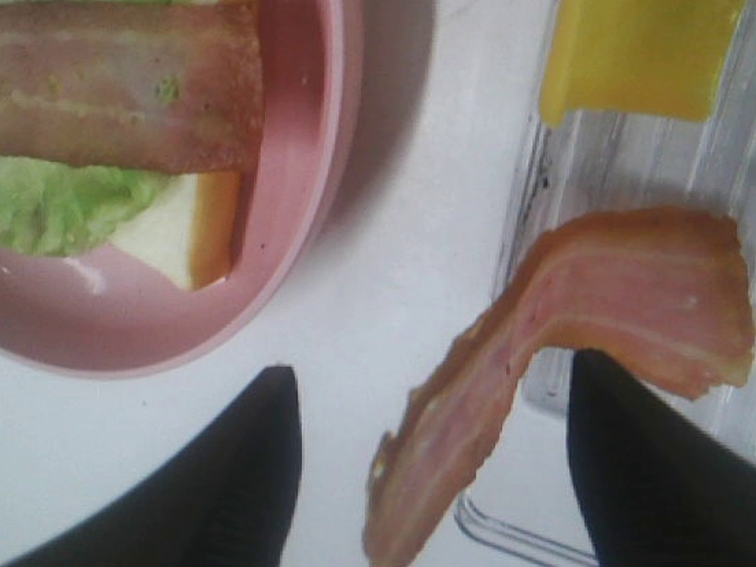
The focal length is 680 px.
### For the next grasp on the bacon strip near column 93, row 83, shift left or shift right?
left

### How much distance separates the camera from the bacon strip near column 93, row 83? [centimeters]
18.6 cm

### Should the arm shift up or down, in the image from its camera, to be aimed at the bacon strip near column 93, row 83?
up

